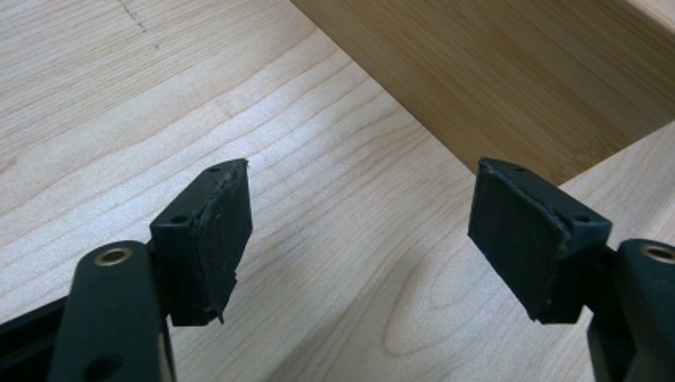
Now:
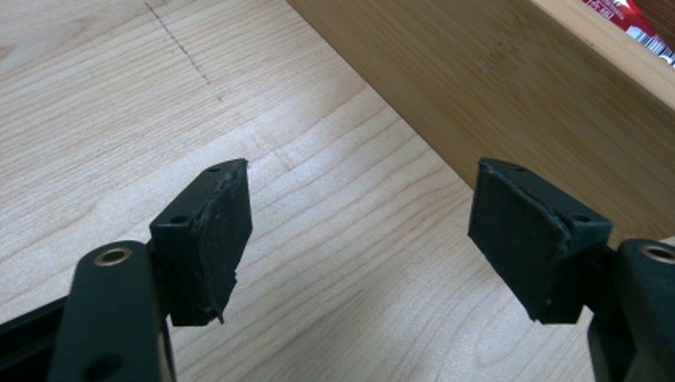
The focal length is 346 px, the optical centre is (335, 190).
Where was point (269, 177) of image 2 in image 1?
[209, 125]
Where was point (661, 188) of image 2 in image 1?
[607, 93]
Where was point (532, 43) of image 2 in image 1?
out of view
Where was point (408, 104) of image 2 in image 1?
[358, 43]
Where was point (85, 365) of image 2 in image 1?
on the gripper
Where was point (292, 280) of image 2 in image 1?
hidden
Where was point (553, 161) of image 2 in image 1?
[501, 82]
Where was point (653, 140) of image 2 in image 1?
[595, 35]
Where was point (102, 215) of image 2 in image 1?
[24, 170]
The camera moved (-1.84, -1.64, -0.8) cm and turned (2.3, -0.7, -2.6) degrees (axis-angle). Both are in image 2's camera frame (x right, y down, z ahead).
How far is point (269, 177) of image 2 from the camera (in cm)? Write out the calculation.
Match in image 1: (209, 125)
Lens distortion: small
Corrected for the turn = (209, 125) rotated by (-2.3, 0.7, 2.6) degrees = (217, 134)
Shift in x = 217 - 269 = -52 px
Pixels from centre = 217 - 335 = -118 px
Depth = (focal length * move right - pixels from centre * move ahead) / shift = (346 * (-1.84) - (-118) * (-0.8)) / (-52) = (-636.64 - 94.4) / (-52) = -731.04 / (-52) = 14.1 cm
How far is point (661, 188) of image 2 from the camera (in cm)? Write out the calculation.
Match in image 1: (607, 93)
Lens distortion: small
Corrected for the turn = (607, 93) rotated by (-2.3, 0.7, 2.6) degrees = (615, 119)
Shift in y = 119 - 188 = -69 px
Pixels from centre = 119 - 190 = -71 px
Depth = (focal length * move down - pixels from centre * move ahead) / shift = (346 * (-1.64) - (-71) * (-0.8)) / (-69) = (-567.44 - 56.8) / (-69) = -624.24 / (-69) = 9.0 cm
